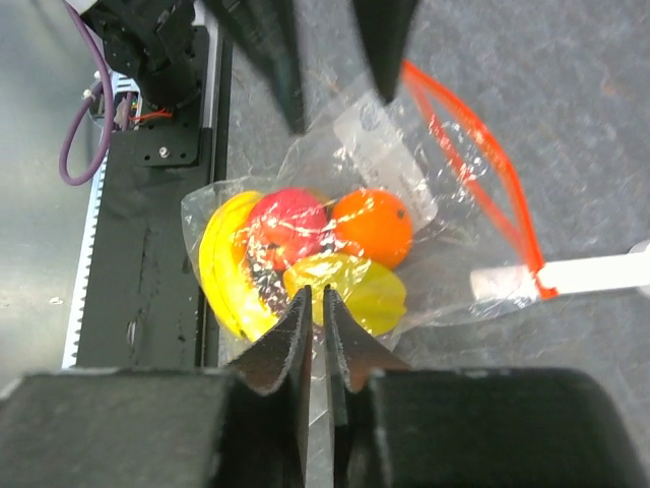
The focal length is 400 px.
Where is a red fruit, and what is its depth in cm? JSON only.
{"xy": [287, 221], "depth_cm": 31.1}
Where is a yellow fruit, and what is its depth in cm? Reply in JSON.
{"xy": [373, 292], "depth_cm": 30.6}
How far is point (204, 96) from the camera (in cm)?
46.4
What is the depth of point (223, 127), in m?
0.453
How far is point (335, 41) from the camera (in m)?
0.489
